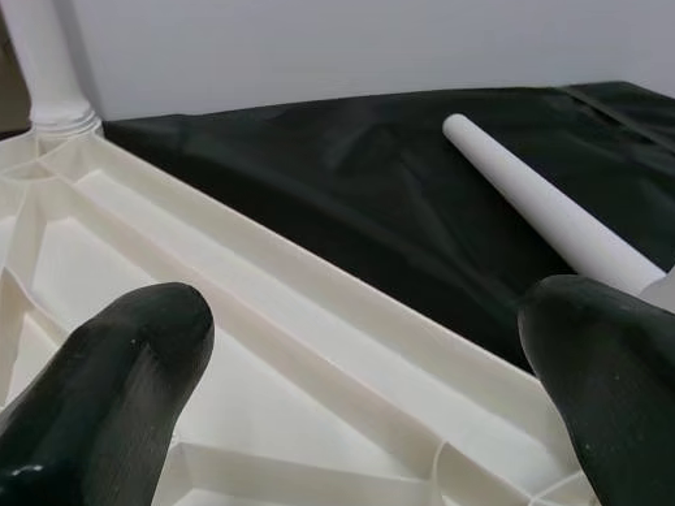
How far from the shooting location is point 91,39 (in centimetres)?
49.8

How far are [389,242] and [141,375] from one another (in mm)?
299

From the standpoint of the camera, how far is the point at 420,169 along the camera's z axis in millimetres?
454

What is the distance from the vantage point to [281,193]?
1.348ft

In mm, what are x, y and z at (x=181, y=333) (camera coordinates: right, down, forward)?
(-27, 14, 88)

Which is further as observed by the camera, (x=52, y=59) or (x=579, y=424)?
(x=52, y=59)

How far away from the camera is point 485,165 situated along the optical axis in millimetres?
432

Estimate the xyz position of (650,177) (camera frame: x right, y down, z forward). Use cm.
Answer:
(27.3, -6.5, 45.8)

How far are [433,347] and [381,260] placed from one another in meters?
0.100

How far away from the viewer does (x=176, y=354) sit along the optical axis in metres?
0.084

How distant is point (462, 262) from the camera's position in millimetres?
341

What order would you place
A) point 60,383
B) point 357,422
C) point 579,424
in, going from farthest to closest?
point 357,422 > point 579,424 > point 60,383

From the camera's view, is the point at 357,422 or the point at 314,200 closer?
the point at 357,422

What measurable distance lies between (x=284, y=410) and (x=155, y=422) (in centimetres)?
15.7

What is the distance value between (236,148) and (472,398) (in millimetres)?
326

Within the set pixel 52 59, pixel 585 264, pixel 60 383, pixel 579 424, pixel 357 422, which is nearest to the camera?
pixel 60 383

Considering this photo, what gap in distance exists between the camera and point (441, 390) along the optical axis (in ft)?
0.786

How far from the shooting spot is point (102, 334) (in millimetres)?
71

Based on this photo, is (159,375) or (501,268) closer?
(159,375)

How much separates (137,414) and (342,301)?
221 millimetres

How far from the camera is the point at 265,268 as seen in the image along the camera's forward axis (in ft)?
1.055

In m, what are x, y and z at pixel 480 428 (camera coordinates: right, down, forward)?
(0.060, 0.074, 0.217)

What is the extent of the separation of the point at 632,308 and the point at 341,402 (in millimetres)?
162
